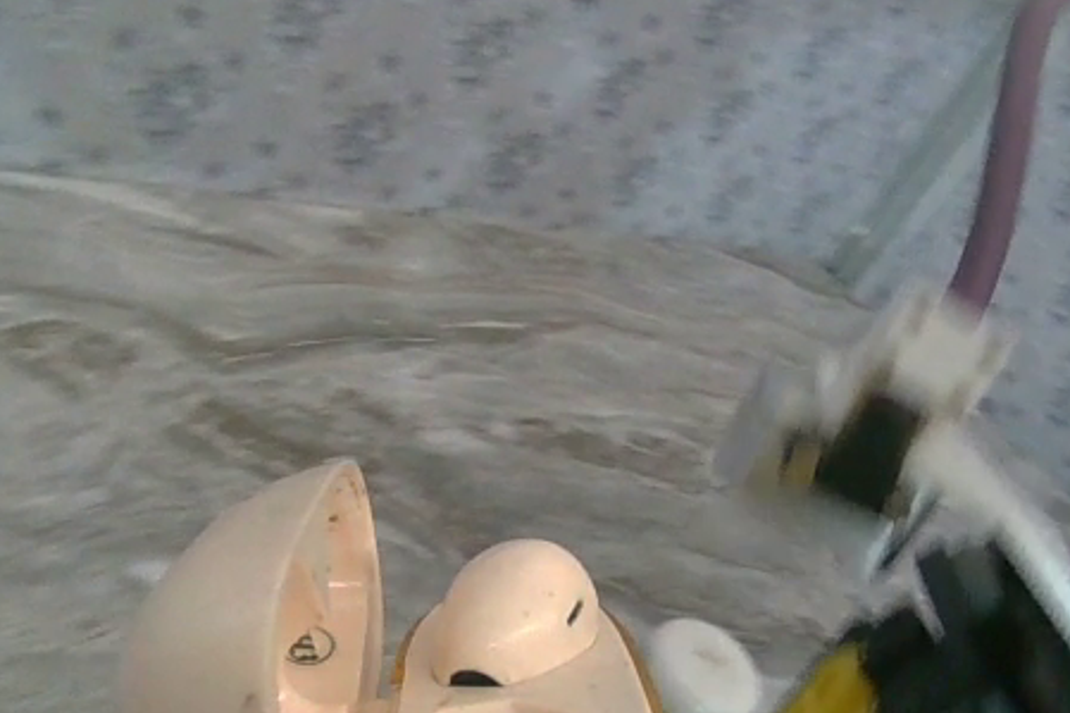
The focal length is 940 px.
the earbud at 518,618 observed depth:
8 centimetres
